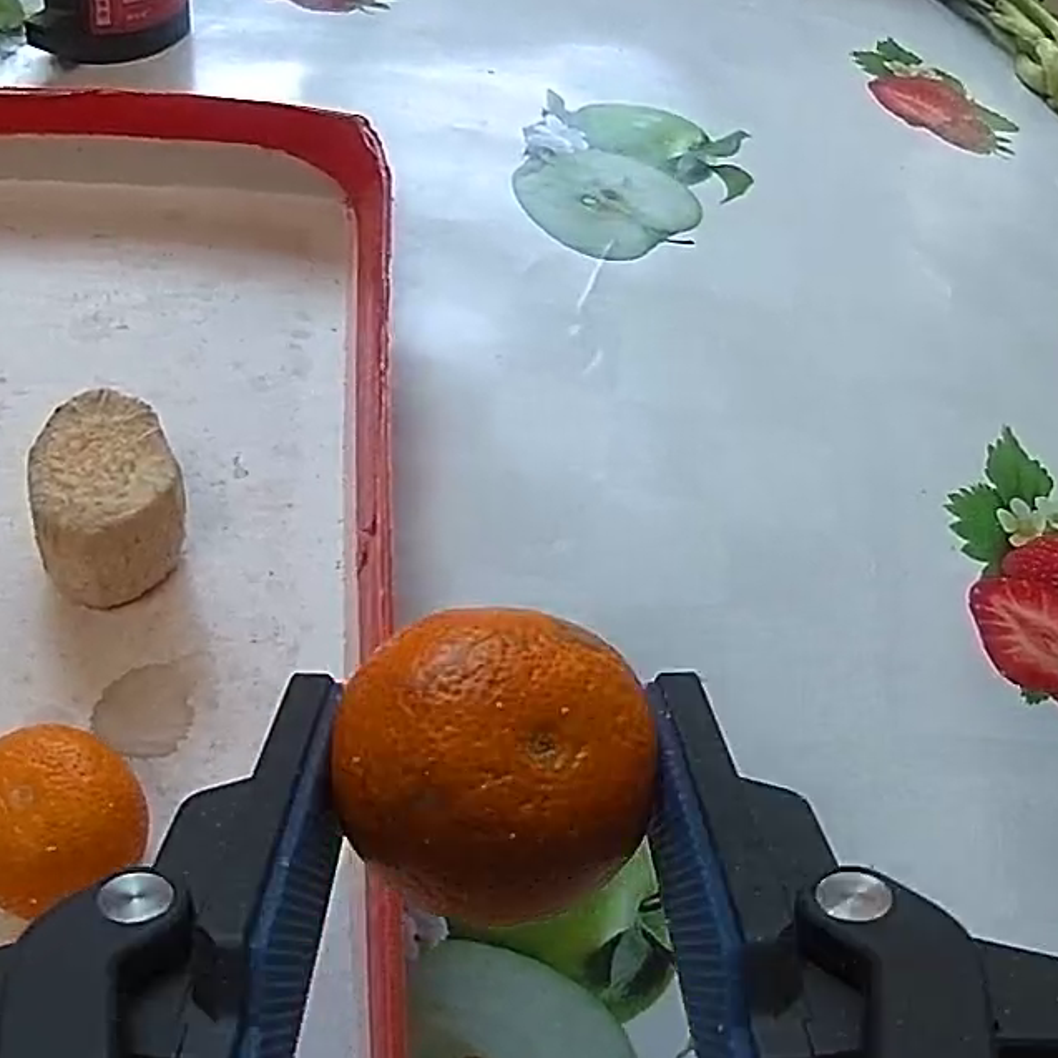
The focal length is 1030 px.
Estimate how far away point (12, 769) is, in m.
0.150
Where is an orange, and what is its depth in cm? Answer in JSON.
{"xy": [490, 746], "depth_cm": 9.8}
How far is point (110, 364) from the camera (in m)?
0.242
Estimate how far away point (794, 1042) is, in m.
0.065
